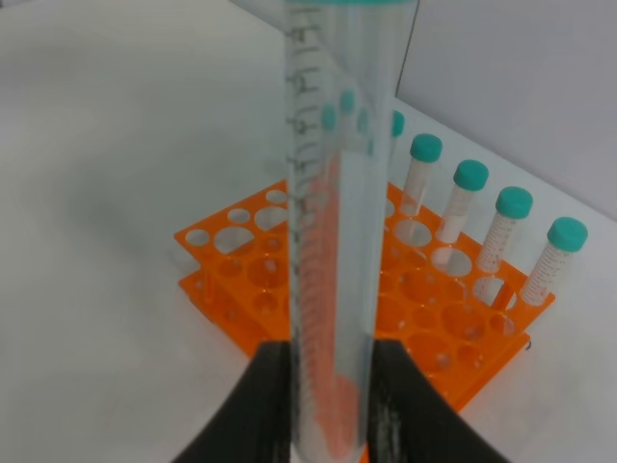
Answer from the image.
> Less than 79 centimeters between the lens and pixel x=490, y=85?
Yes
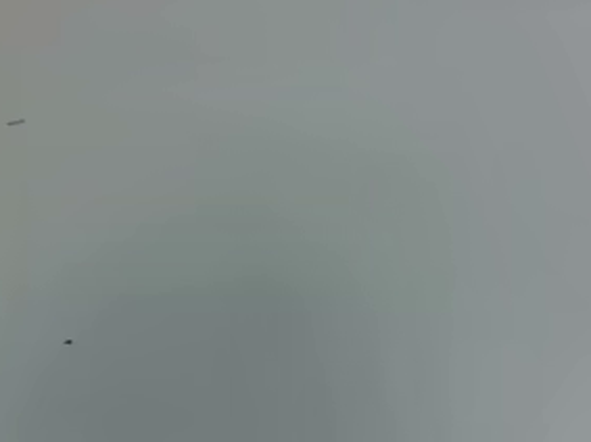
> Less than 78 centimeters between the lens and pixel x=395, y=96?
Yes
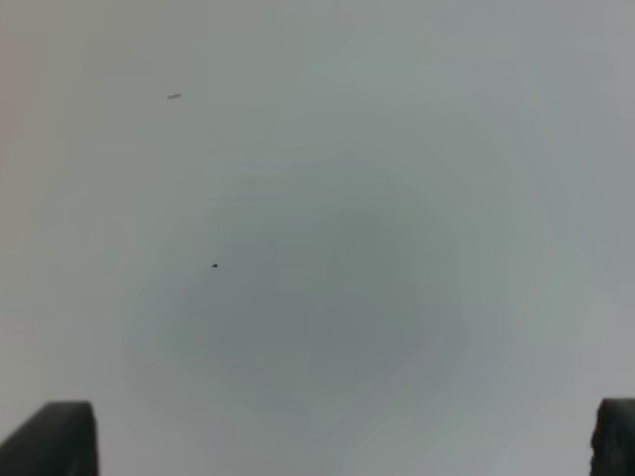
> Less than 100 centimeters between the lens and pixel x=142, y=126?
Yes
